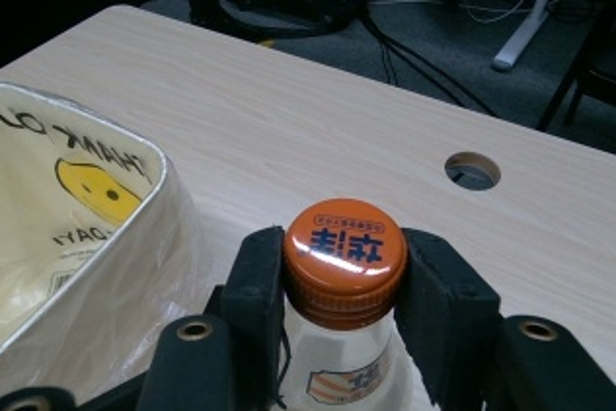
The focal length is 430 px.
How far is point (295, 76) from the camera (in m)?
0.482
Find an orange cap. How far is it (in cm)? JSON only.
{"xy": [346, 248], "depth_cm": 9.0}
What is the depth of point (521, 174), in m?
0.382
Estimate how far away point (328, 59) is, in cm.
159.9
